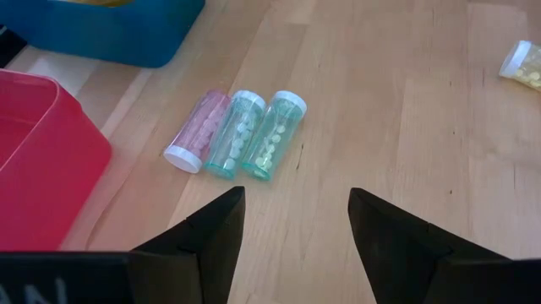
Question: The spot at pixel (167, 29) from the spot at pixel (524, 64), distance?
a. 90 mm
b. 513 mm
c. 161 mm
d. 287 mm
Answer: d.

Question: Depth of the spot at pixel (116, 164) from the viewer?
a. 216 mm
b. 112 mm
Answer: a.

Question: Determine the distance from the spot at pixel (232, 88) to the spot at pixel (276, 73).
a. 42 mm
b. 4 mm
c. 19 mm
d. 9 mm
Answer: a.

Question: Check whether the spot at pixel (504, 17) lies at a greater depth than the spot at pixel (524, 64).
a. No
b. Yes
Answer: b.

